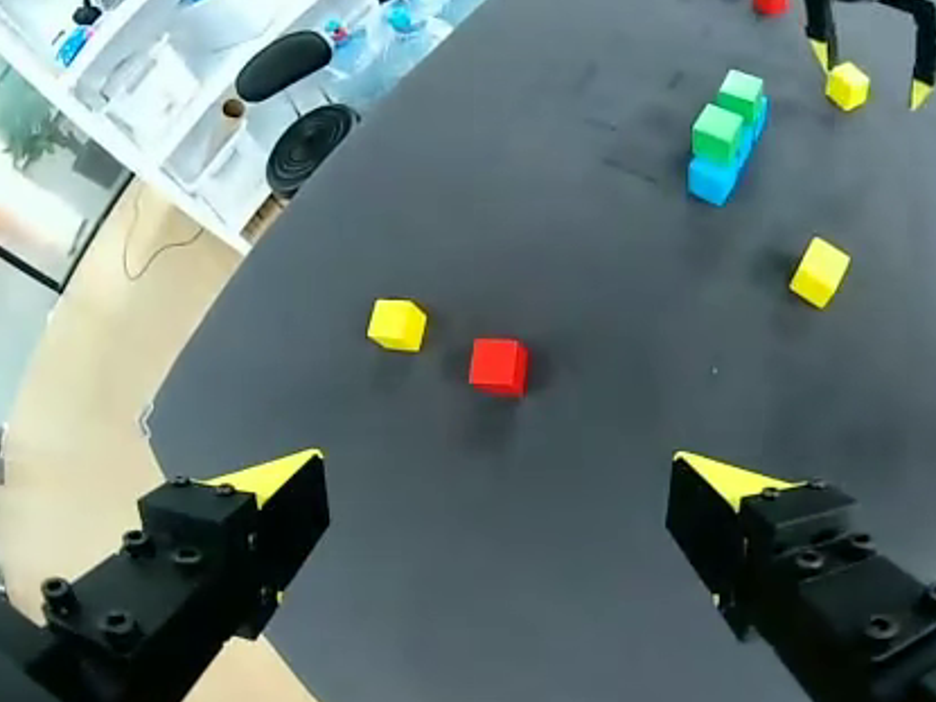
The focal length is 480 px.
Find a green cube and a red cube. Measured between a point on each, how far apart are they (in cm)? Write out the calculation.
Green cube: pixel (716, 127), depth ~ 29.6 cm
Red cube: pixel (501, 360), depth ~ 30.5 cm
Difference across the image ~ 22.0 cm
Depth difference = 30.5 - 29.6 = 0.9 cm
Distance = sqrt(difference across the image**2 + depth difference**2) = sqrt(22.0**2 + 0.9**2) = 22.0 cm
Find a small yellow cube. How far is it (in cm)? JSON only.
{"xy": [846, 84], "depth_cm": 31.0}
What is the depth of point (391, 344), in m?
0.346
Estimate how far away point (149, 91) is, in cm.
103.5
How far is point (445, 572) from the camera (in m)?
0.279
